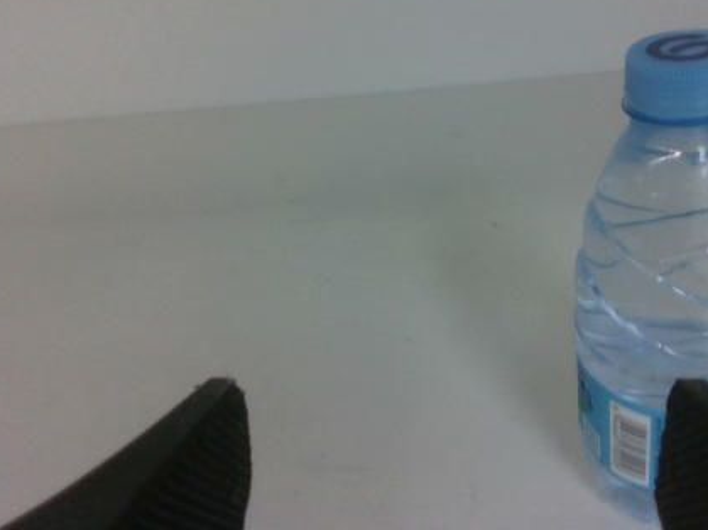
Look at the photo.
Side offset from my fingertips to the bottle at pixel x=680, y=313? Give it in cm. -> Right 6.6cm.
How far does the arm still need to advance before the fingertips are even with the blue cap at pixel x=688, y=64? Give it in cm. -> About 8.8cm.
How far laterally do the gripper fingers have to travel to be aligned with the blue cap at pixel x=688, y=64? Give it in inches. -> Right 2.3in.
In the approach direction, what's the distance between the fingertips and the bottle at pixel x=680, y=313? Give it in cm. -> About 9.0cm.
